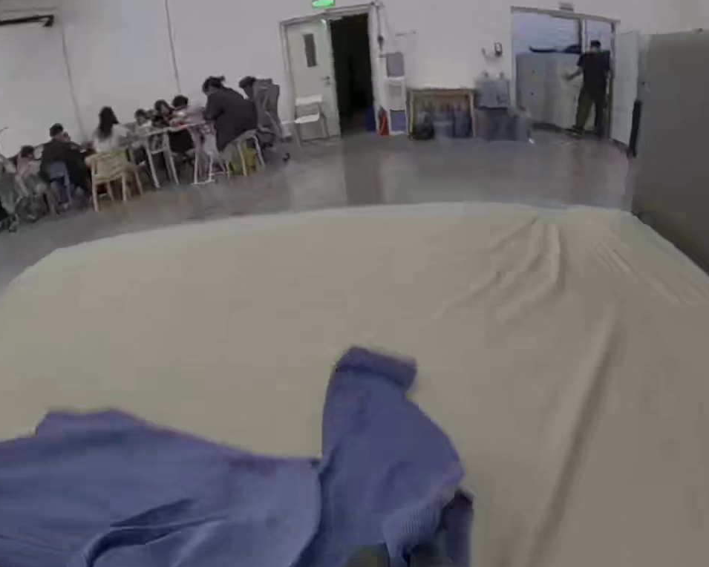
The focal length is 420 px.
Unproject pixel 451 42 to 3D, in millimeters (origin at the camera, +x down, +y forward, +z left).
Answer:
(-3781, 5829, -1375)

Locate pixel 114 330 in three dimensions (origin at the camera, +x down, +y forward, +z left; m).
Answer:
(0.069, 0.709, 0.448)

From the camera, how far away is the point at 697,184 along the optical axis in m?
0.669

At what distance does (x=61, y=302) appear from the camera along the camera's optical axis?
2.946 feet

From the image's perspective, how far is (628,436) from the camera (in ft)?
1.154

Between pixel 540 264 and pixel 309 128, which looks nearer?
pixel 540 264

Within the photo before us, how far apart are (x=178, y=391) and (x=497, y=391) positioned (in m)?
0.406

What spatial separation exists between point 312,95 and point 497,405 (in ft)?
22.991

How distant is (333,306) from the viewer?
672 millimetres

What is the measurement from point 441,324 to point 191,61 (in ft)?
25.059

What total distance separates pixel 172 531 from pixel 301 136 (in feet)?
22.680

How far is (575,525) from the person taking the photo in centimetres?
27.8

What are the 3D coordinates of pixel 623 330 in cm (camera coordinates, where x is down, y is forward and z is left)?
(5.3, 51.8, -38.3)

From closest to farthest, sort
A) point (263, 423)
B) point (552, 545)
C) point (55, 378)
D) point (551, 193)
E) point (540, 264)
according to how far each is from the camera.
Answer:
point (552, 545)
point (263, 423)
point (55, 378)
point (540, 264)
point (551, 193)

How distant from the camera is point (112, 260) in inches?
43.27

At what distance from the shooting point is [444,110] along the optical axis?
19.280 ft

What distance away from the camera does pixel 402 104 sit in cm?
621.2

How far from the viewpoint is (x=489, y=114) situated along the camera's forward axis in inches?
220.97

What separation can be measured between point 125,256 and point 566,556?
1223 millimetres

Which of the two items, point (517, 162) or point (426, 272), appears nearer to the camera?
point (426, 272)

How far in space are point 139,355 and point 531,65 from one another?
7013 mm

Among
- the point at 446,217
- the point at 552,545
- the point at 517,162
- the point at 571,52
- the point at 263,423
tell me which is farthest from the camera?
the point at 571,52

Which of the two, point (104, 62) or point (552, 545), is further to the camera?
point (104, 62)
